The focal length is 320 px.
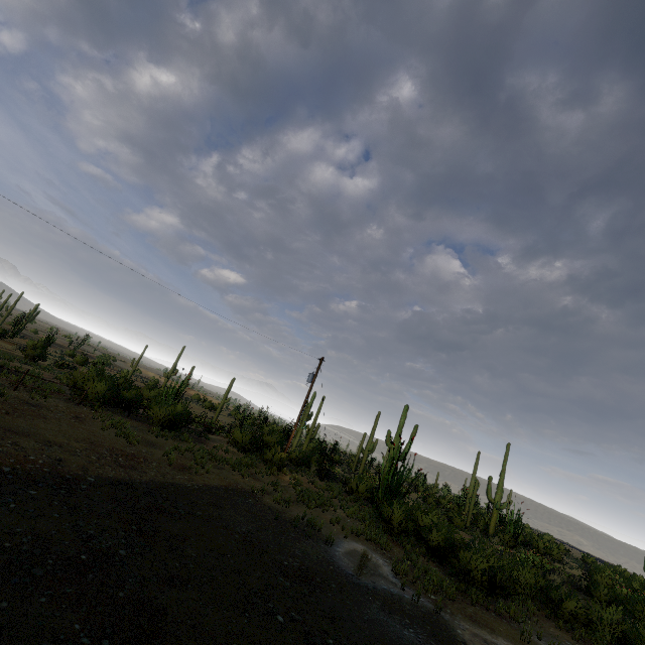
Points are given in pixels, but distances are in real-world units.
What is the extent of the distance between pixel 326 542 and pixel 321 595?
3906 mm

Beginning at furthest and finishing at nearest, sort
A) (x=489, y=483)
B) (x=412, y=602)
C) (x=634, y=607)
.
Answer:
(x=489, y=483) → (x=634, y=607) → (x=412, y=602)

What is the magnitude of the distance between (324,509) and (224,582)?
437 inches

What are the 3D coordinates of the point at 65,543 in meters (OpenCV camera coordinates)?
(-4.18, 3.59, 5.23)

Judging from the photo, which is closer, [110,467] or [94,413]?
[110,467]

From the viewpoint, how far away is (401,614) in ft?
26.7

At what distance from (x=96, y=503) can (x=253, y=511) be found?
5.75m

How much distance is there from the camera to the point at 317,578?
8.08 m

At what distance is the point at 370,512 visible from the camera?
19.1m

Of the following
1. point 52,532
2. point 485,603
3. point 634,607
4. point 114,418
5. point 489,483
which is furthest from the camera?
point 489,483

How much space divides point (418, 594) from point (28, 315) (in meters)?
89.9

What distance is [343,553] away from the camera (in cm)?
1095

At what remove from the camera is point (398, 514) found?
1645 cm

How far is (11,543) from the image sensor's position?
15.4 ft

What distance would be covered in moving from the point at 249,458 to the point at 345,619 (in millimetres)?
13190

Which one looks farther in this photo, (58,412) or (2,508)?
(58,412)

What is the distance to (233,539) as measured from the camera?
815 cm

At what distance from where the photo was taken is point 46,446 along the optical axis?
357 inches

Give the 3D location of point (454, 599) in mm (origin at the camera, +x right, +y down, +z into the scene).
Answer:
(4416, 9289, 10828)

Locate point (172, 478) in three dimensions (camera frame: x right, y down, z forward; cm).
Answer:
(-524, 545, 1129)

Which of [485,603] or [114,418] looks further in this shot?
[114,418]

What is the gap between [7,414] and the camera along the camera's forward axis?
10.5 m

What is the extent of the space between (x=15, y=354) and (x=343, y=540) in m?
38.5
